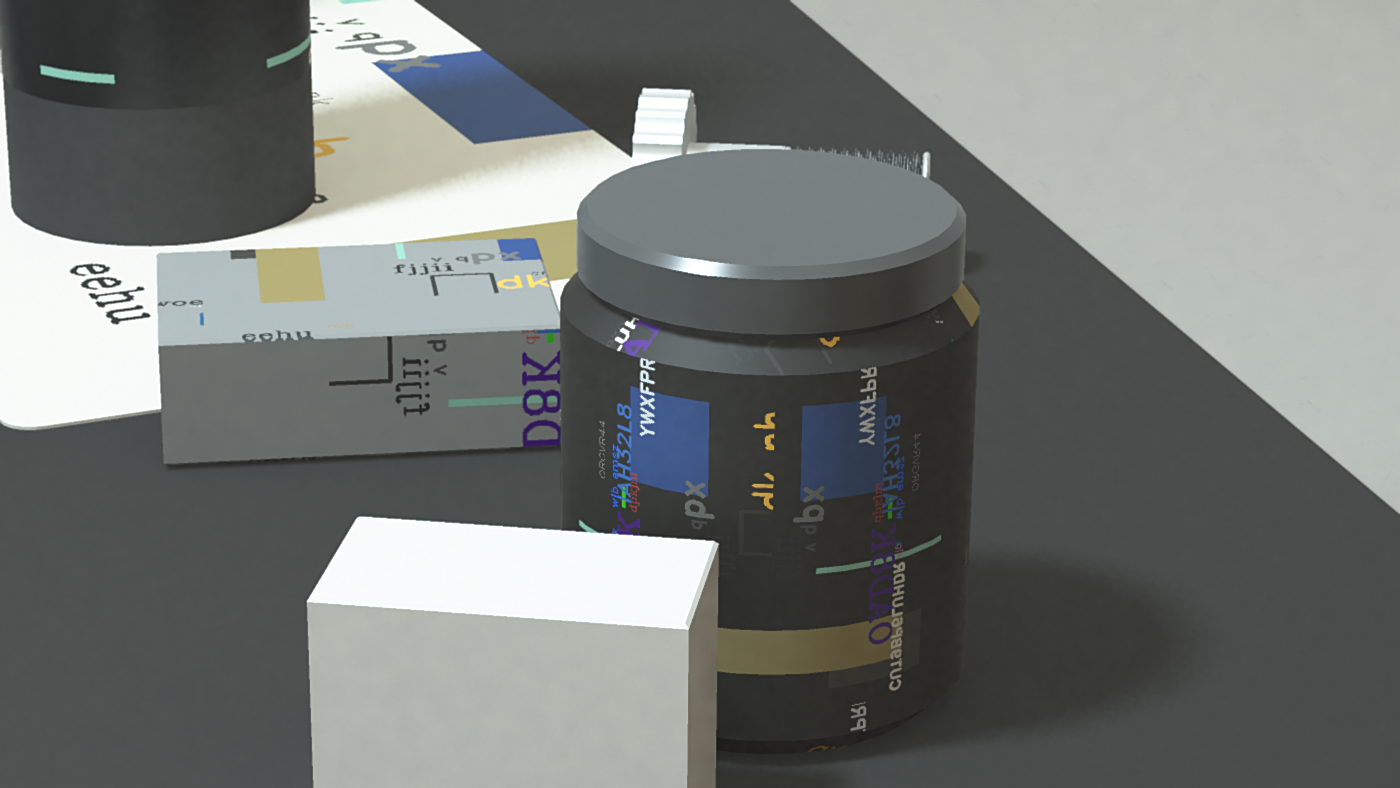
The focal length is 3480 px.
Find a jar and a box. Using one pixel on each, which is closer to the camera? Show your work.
Jar: at (784, 422), depth ≈ 66.1 cm
Box: at (356, 351), depth ≈ 82.2 cm
Compare the depths: 66.1 < 82.2
Answer: jar
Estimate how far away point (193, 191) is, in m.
0.97
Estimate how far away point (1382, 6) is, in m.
4.49
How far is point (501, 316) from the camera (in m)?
0.83
